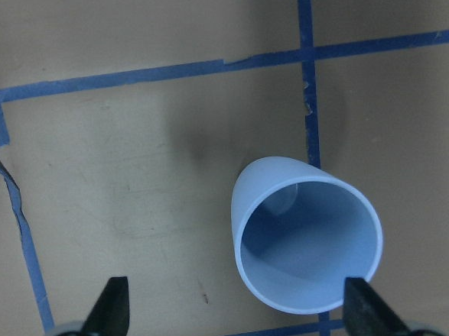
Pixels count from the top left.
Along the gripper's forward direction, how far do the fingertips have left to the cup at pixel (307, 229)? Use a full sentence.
Along the gripper's pointing direction, the cup at pixel (307, 229) lies ahead of the fingertips by 10.4 centimeters.
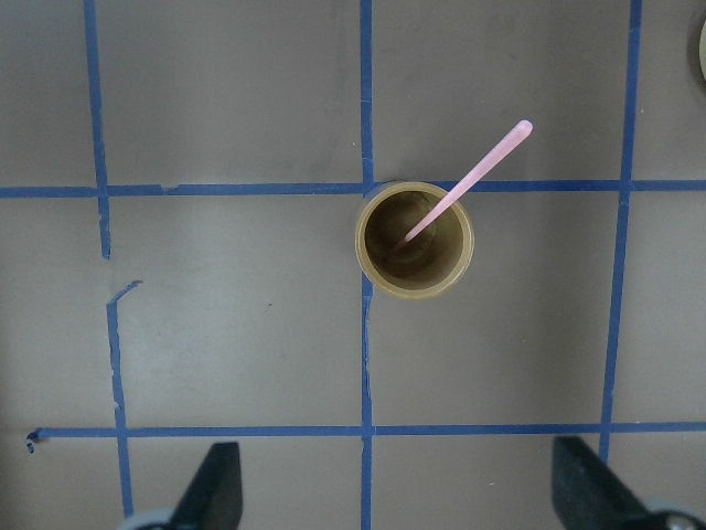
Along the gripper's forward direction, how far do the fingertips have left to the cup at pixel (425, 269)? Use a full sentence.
Along the gripper's pointing direction, the cup at pixel (425, 269) lies ahead of the fingertips by 27.2 centimeters.
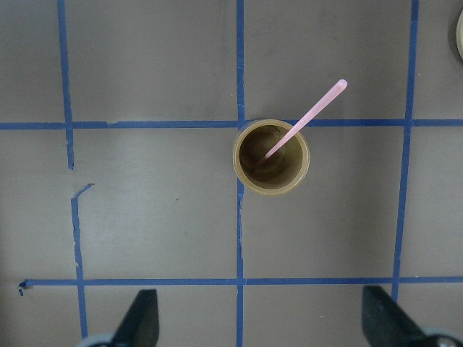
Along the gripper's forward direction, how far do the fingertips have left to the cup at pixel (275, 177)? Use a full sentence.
Along the gripper's pointing direction, the cup at pixel (275, 177) lies ahead of the fingertips by 27.9 centimeters.
